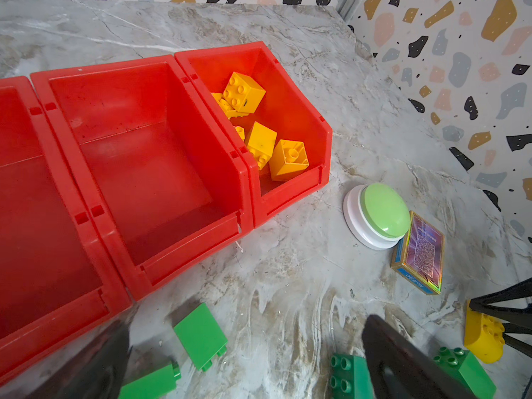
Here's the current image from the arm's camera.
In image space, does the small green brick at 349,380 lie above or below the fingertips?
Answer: Below.
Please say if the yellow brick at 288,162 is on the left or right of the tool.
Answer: Right.
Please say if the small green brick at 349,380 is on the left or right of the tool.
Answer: Right.
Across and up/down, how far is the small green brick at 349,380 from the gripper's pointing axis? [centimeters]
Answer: Right 9.6cm, then down 14.4cm.
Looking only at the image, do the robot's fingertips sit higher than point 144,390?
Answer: Yes.
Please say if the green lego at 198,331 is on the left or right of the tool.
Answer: Left.
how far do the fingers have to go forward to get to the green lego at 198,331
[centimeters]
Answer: 7.3cm.
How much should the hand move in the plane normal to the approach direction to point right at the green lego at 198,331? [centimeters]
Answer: Left 3.8cm, then down 9.8cm.
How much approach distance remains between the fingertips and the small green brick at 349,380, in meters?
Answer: 0.060m.
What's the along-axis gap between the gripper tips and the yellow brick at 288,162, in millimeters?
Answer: 200mm.
